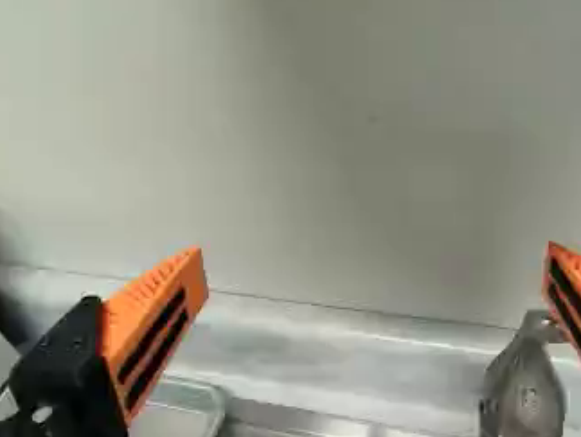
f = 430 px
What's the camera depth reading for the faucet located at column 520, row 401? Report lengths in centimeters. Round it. 23cm
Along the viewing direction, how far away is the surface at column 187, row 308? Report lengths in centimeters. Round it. 19cm
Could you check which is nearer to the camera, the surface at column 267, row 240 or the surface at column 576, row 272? the surface at column 576, row 272
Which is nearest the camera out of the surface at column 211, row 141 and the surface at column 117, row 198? the surface at column 211, row 141
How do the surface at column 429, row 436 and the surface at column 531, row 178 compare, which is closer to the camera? the surface at column 531, row 178
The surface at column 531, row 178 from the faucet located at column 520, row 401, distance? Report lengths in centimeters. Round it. 13cm
